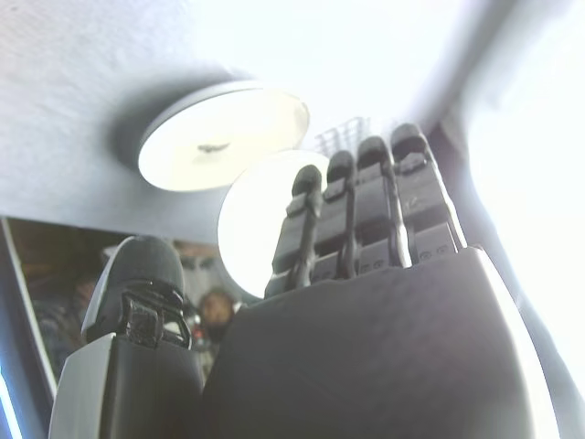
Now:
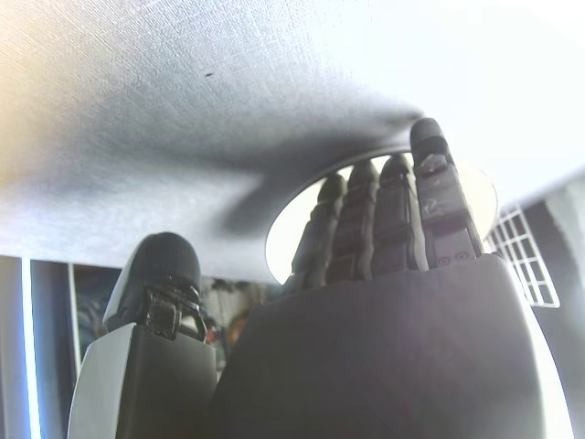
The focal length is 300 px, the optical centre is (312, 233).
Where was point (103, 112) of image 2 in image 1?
out of view
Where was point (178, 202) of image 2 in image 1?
[59, 141]
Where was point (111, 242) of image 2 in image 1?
[17, 194]
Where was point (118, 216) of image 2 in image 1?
[12, 161]
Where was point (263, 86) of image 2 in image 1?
[74, 25]
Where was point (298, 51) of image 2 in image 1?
out of view
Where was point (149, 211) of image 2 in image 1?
[37, 153]
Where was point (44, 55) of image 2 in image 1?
out of view
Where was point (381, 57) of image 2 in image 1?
out of view
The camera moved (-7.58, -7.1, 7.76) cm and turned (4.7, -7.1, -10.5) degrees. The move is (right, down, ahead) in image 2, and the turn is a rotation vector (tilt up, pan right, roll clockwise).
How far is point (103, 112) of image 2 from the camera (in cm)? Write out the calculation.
In image 1: out of view, so can't triangulate
Depth ≈ 11.7 cm
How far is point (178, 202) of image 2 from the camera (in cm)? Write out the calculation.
In image 1: (59, 141)
Lens distortion: small
Without the rotation = (59, 141) rotated by (-4.7, 7.1, 10.5) degrees = (138, 137)
Disparity in y = 137 − 202 = -65 px
Pixels from centre = 137 − 233 = -96 px
Depth = (focal length × move down − pixels from centre × move ahead) / disparity = (300 × (-7.1) − (-96) × 7.76) / (-65) = (-2130 − (-744.96)) / (-65) = -1385.04 / (-65) = 21.3 cm
